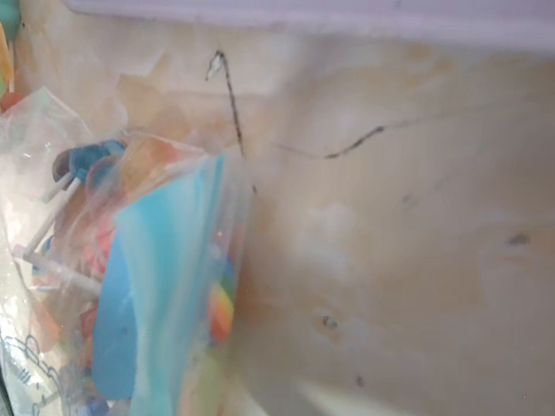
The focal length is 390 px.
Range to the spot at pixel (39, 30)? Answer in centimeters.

16.8 cm.

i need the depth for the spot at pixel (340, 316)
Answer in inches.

3.6 in.

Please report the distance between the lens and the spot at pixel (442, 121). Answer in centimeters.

7.6 cm.

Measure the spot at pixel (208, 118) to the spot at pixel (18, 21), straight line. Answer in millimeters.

152 mm.

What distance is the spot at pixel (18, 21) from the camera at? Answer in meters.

0.182 m.

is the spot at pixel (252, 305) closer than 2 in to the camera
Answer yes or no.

No.

